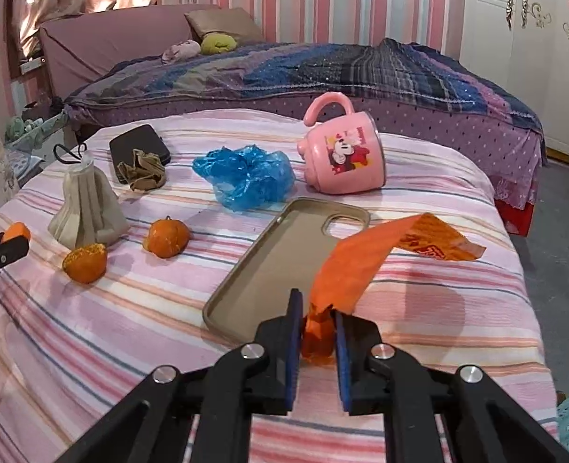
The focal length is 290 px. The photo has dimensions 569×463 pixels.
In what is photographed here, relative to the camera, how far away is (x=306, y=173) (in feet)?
0.885

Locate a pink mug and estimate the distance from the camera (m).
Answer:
(343, 159), 0.245 m

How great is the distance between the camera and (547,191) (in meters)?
1.189

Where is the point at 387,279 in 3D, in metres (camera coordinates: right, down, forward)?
(0.071, 0.034, 0.189)

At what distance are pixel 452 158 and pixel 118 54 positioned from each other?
202.7 cm

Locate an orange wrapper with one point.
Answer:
(362, 262)

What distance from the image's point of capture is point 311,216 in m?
0.255

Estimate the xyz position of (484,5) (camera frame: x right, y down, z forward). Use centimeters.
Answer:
(132.9, -156.8, 116.5)

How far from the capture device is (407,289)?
180 mm

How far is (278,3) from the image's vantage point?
215.6 centimetres

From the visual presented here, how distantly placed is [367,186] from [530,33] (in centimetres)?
229.6

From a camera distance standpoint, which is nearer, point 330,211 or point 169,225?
point 169,225

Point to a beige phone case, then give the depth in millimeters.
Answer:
(277, 269), 209 millimeters

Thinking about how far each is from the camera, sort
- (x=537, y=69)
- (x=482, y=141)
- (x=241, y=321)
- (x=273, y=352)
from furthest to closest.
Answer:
(x=537, y=69) → (x=482, y=141) → (x=241, y=321) → (x=273, y=352)

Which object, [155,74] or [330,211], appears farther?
[155,74]

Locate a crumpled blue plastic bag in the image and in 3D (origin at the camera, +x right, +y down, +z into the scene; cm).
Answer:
(247, 178), at (-3.2, -4.5, 24.5)

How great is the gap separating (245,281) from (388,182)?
0.606 feet

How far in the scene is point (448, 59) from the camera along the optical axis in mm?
1572

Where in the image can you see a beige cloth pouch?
(87, 213)

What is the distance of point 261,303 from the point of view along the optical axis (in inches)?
7.33

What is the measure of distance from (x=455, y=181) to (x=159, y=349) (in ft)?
1.046

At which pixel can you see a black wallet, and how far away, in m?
(127, 144), 0.392 m

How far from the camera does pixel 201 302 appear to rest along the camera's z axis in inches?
7.53
